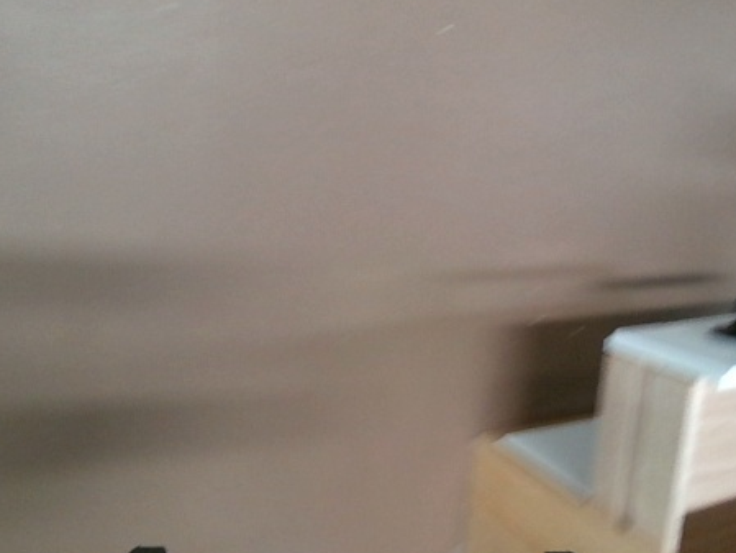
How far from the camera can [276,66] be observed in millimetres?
375

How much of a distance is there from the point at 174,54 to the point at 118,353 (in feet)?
0.548

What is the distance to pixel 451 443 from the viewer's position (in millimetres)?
491

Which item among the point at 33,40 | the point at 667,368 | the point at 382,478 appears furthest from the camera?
the point at 382,478

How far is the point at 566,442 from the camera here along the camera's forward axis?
1.674 ft

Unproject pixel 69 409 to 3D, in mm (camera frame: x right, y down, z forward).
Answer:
(-169, 75, 361)

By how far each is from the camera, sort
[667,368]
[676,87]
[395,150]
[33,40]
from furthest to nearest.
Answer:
[676,87] > [395,150] > [667,368] > [33,40]

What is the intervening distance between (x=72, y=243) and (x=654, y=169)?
44.4 cm

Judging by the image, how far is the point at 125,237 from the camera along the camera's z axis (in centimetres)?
35.7

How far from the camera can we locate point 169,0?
0.344 meters

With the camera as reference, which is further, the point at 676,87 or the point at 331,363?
the point at 676,87

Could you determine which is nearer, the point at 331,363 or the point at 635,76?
the point at 331,363

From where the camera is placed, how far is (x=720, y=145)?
56.0 cm

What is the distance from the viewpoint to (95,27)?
1.088ft

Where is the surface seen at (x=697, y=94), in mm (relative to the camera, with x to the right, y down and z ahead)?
(279, -154, 534)

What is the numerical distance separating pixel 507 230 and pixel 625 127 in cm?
13.6

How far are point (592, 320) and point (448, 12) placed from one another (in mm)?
276

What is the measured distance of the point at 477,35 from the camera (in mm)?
428

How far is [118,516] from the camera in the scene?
386 millimetres

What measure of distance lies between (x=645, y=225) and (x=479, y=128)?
0.195 m

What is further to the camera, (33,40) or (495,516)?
(495,516)

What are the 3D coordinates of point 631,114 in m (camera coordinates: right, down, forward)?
(0.211, -0.129, 0.505)

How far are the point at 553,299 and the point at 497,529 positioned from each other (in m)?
0.187
